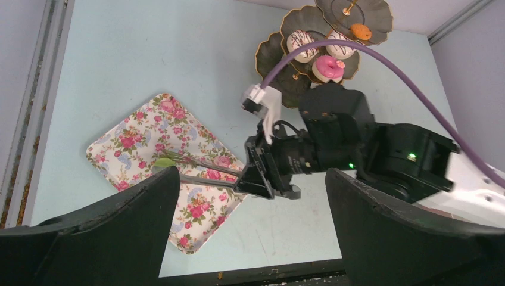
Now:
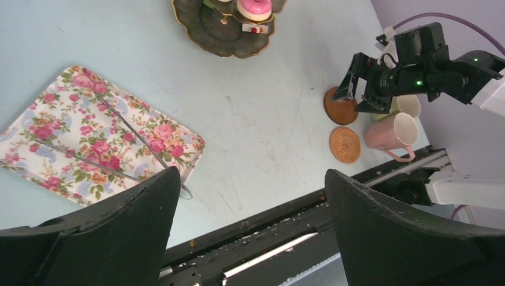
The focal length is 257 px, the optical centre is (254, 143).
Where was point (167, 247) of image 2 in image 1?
[198, 272]
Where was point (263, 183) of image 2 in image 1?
[301, 234]
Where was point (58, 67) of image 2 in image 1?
[153, 91]
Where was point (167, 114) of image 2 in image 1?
[229, 147]
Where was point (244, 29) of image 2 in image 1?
[312, 87]
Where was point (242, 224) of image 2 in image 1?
[271, 271]
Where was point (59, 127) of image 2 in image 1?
[140, 140]
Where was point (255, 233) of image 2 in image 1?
[283, 283]
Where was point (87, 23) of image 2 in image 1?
[183, 61]
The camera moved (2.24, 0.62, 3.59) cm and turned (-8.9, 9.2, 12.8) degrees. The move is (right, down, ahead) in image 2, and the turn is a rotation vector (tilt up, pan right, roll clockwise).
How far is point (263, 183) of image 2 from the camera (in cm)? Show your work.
Same point in image 1: (301, 234)
Lens distortion: small
With the camera's turn undone = (301, 234) rotated by (8.9, -9.2, -12.8) degrees = (272, 183)
Disparity in x = 272 - 263 = 9 px, too small to triangulate
Depth by eye ~ 57.2 cm
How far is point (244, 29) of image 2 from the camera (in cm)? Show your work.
Same point in image 1: (312, 87)
Lens distortion: small
With the camera's turn undone = (312, 87) rotated by (8.9, -9.2, -12.8) degrees = (253, 38)
Disparity in x = 253 - 244 = 9 px, too small to triangulate
Depth by eye ~ 62.5 cm
